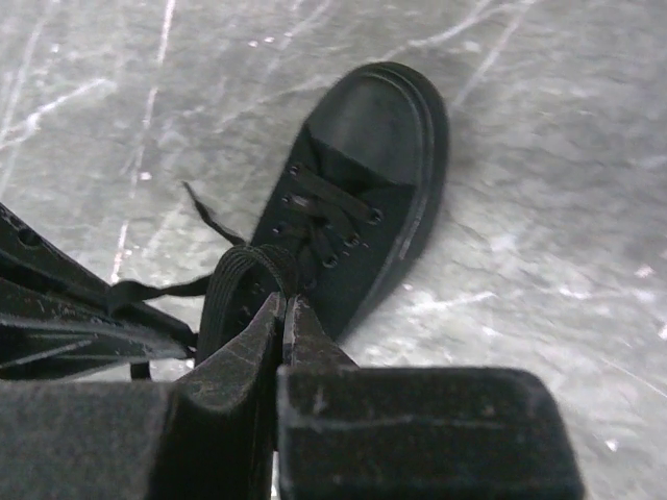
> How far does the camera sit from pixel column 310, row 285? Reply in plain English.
Estimated at 24.3 cm.
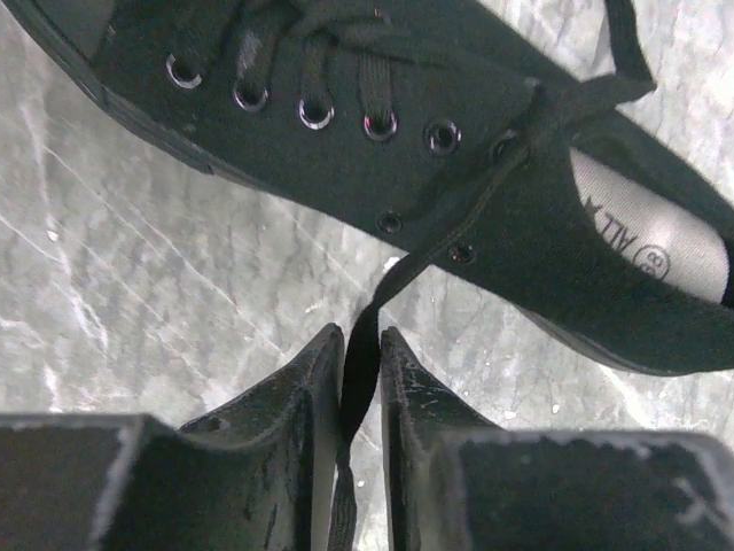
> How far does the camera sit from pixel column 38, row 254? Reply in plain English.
Estimated at 15.9 cm.
